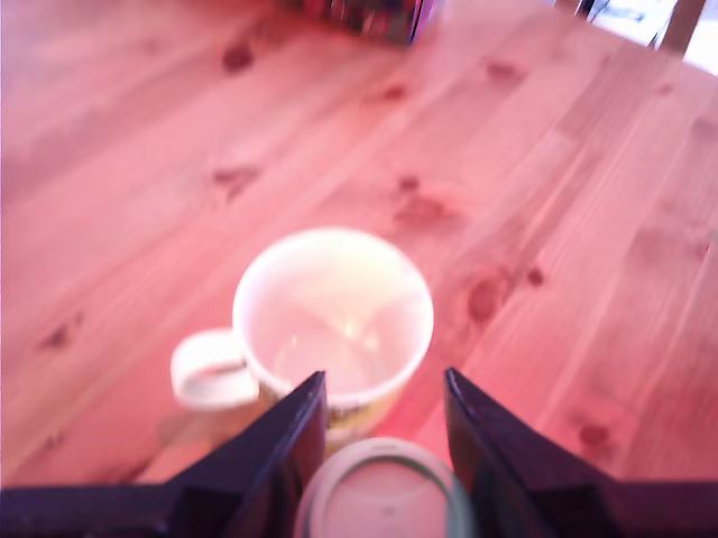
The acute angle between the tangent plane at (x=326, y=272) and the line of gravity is 7°.
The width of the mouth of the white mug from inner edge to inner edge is 7.4 centimeters.
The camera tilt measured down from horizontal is 54°.
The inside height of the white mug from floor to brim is 7.5 centimeters.
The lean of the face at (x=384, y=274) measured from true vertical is 11°.
